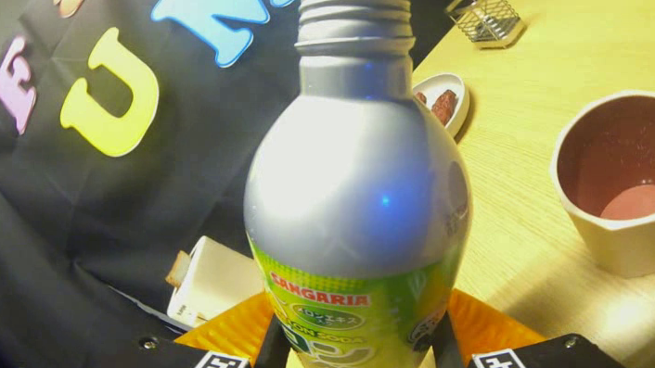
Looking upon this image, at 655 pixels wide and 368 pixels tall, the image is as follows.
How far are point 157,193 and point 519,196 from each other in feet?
2.352

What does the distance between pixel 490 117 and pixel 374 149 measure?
1.167ft

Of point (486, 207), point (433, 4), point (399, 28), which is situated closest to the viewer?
point (399, 28)

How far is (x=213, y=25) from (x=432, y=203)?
68.5 cm

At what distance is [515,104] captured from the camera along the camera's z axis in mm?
319

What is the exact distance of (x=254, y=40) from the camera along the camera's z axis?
577mm

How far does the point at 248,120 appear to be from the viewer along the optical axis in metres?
0.633

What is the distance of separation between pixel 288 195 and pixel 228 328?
7.8 cm

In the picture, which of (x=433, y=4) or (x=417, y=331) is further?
(x=433, y=4)

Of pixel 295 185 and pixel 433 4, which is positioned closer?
pixel 295 185

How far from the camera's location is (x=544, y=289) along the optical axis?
17.5 cm

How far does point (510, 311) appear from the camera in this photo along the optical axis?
0.188m

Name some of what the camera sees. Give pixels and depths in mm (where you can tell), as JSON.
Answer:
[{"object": "orange coaster", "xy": [493, 328], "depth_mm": 91}, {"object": "cream cup", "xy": [632, 184]}, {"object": "white box", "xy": [214, 279], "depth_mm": 428}, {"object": "wire holder", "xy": [486, 17]}, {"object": "wooden table", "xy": [595, 33], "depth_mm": 246}, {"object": "silver bottle", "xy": [356, 191], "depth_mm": 66}]

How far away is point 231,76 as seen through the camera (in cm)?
59.6

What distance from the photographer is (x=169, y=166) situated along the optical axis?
0.636 m

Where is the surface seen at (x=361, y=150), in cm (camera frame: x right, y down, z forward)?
(0.7, -0.9, 6.7)

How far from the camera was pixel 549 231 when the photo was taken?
200mm

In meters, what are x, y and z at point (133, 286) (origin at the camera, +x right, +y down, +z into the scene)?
(-0.597, 0.362, 0.732)
